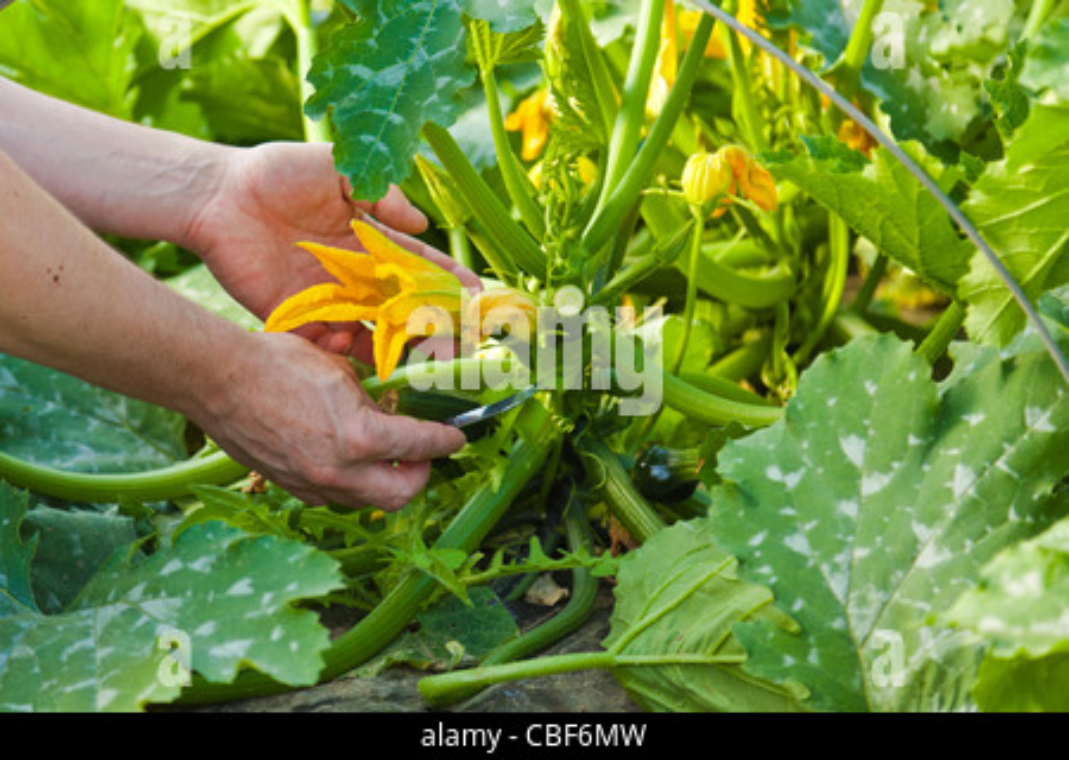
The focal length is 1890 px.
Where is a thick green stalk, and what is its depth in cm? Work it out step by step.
Position in the image: (557, 668)
Edges: (419, 685), (742, 654)
Span in pixels = sqrt((742 - 419)^2 + (685 - 654)^2) = 324 px
Actual span ≈ 16.5 cm
Depth = focal length * actual span / span in pixels = 1890 * 16.5 / 324 = 96.2 cm
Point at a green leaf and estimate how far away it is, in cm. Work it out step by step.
Position in the image: (882, 207)
Edges: (780, 153), (965, 267)
Span in pixels = sqrt((965 - 780)^2 + (267 - 153)^2) = 217 px
Actual span ≈ 11.7 cm
Depth = focal length * actual span / span in pixels = 1890 * 11.7 / 217 = 101.9 cm
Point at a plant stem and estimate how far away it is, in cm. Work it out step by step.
Position in the image: (409, 583)
Edges: (181, 701), (552, 440)
Span in pixels = sqrt((552 - 181)^2 + (701 - 440)^2) = 454 px
Actual span ≈ 25.0 cm
Depth = focal length * actual span / span in pixels = 1890 * 25.0 / 454 = 104.1 cm
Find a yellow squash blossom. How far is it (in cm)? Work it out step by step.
Position in the image: (378, 295)
Edges: (286, 300), (533, 305)
Span in pixels = sqrt((533 - 286)^2 + (305 - 300)^2) = 247 px
Actual span ≈ 13.6 cm
Depth = focal length * actual span / span in pixels = 1890 * 13.6 / 247 = 104.1 cm
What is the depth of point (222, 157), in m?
1.165
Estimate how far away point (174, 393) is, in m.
0.984
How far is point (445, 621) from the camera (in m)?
1.044
